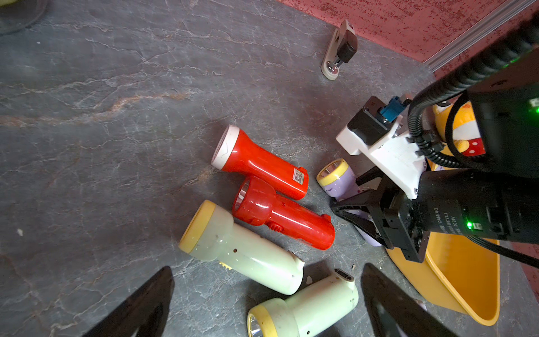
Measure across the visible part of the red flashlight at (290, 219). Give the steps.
Real span ≈ 12.1 cm
Edges: (238, 193), (333, 240)
Span in the image = √((333 − 238)² + (240 − 193)²) = 106 px
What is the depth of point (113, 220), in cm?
17.0
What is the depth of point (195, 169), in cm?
21.3
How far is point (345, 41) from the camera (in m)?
0.328
